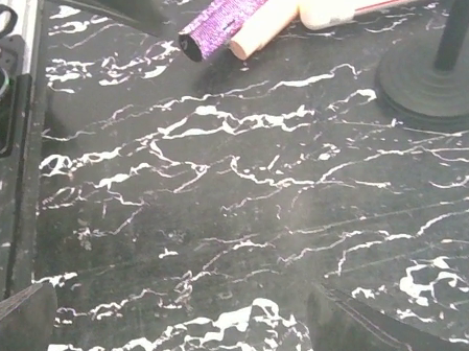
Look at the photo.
How far forward must the end effector still travel before its fingertips draw even with the glittery purple microphone at (211, 30) in cm? Just the number.
36.2
The glittery purple microphone at (211, 30), left of the hand or right of it?
right
